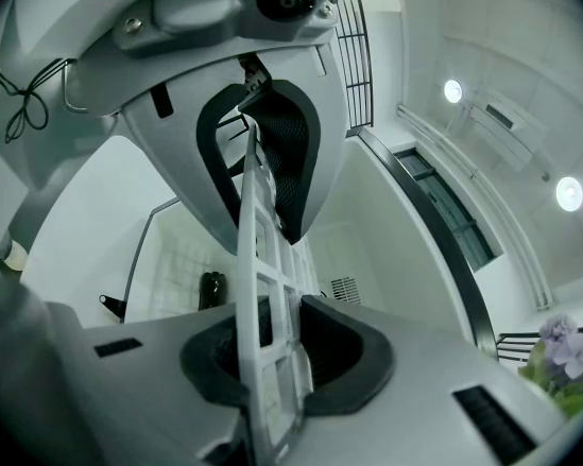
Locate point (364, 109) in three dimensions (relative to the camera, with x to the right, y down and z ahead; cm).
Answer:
(212.5, -348.6, 356.9)

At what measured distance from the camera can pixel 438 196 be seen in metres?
2.926

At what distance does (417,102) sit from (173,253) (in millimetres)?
5963

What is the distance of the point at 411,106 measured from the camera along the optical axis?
3.245 meters

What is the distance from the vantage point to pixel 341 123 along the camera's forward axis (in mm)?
86

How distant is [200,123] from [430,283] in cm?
20.1

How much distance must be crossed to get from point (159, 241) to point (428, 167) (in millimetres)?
5183

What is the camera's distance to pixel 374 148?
178 mm

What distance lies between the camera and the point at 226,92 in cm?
5.5

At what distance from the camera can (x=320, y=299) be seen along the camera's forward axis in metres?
0.083

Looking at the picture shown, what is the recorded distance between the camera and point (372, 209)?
0.217 meters

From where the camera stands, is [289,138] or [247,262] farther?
[289,138]

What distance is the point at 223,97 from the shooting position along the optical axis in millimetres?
56

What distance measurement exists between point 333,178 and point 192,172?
0.086 m

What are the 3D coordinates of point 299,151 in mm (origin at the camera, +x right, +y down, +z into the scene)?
(5, -51, 92)

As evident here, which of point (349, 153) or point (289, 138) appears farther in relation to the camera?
point (349, 153)

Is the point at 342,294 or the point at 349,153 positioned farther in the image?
the point at 342,294

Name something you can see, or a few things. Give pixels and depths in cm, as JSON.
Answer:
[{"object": "dark bottle", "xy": [210, 291], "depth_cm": 33.9}]
